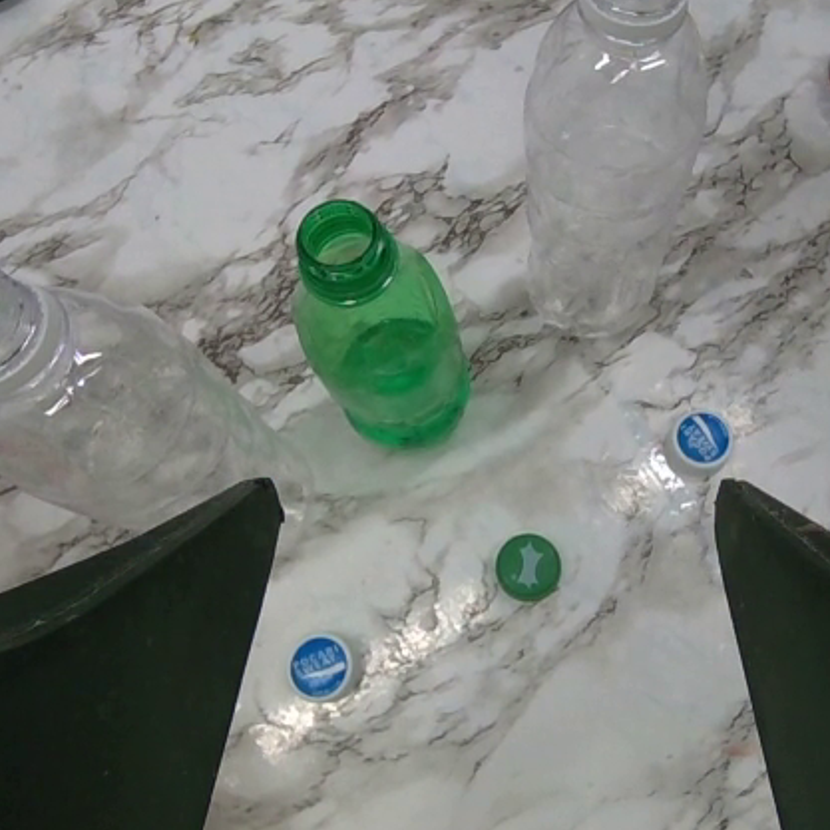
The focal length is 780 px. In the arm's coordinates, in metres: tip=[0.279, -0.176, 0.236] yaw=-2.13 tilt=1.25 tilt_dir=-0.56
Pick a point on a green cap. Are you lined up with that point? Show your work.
Green cap: at (528, 566)
Going straight down, the gripper lands at: (518, 619)
Gap right in the picture ≈ 0.005 m
Gap up in the picture ≈ 0.022 m
Picture right, in the arm's axes = (cos(yaw), sin(yaw)) = (cos(-2.13), sin(-2.13)) = (-0.531, -0.848)
Picture up, in the arm's axes = (-sin(yaw), cos(yaw)) = (0.848, -0.531)
Move = gap right · picture right + gap up · picture up = 0.005 · (-0.531, -0.848) + 0.022 · (0.848, -0.531) = (0.016, -0.016) m
Goal = tip + move = (0.279, -0.176) + (0.016, -0.016) = (0.295, -0.192) m
Length of the move = √(0.016² + (-0.016)²) = 0.023 m
Lined up (within 0.02 m)? 0.023 ≥ 0.02, so no
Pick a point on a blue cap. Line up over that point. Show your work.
Blue cap: at (325, 669)
Going straight down, the gripper lands at: (518, 619)
Gap right in the picture ≈ -0.082 m
Gap up in the picture ≈ -0.022 m
Picture right, in the arm's axes = (cos(yaw), sin(yaw)) = (cos(-2.13), sin(-2.13)) = (-0.531, -0.848)
Picture up, in the arm's axes = (-sin(yaw), cos(yaw)) = (0.848, -0.531)
Move = gap right · picture right + gap up · picture up = -0.082 · (-0.531, -0.848) + (-0.022) · (0.848, -0.531) = (0.025, 0.081) m
Goal = tip + move = (0.279, -0.176) + (0.025, 0.081) = (0.304, -0.095) m
Length of the move = √(0.025² + 0.081²) = 0.085 m
Lined up before moving (within 0.02 m)? 0.085 ≥ 0.02, so no
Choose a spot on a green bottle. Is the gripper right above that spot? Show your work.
Green bottle: at (377, 331)
Going straight down, the gripper lands at: (518, 619)
Gap right in the picture ≈ -0.045 m
Gap up in the picture ≈ 0.081 m
Picture right, in the arm's axes = (cos(yaw), sin(yaw)) = (cos(-2.13), sin(-2.13)) = (-0.531, -0.848)
Picture up, in the arm's axes = (-sin(yaw), cos(yaw)) = (0.848, -0.531)
Move = gap right · picture right + gap up · picture up = -0.045 · (-0.531, -0.848) + 0.081 · (0.848, -0.531) = (0.093, -0.005) m
Goal = tip + move = (0.279, -0.176) + (0.093, -0.005) = (0.372, -0.181) m
Length of the move = √(0.093² + (-0.005)²) = 0.093 m
Lined up (within 0.02 m)? 0.093 ≥ 0.02, so no
